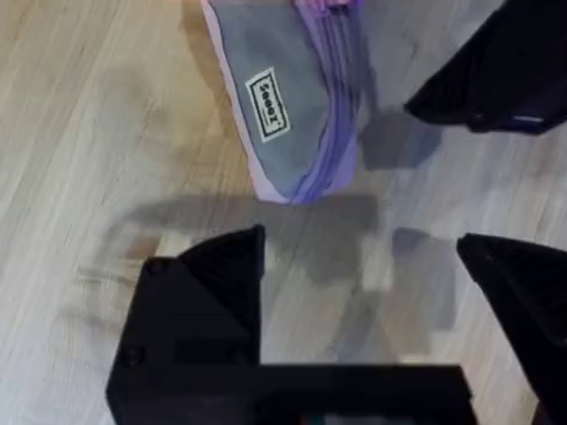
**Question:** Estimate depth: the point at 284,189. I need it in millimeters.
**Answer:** Its depth is about 269 millimeters.

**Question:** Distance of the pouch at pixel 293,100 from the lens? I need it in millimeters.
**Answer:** Approximately 244 millimeters.

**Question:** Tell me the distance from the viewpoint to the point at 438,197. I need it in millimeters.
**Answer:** I'd estimate 314 millimeters.

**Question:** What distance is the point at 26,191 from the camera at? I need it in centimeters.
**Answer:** Approximately 29.1 centimeters.

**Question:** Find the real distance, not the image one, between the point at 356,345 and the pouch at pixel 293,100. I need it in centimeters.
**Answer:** I'd say 17.0 centimeters.

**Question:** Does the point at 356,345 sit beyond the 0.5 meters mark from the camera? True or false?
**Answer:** false

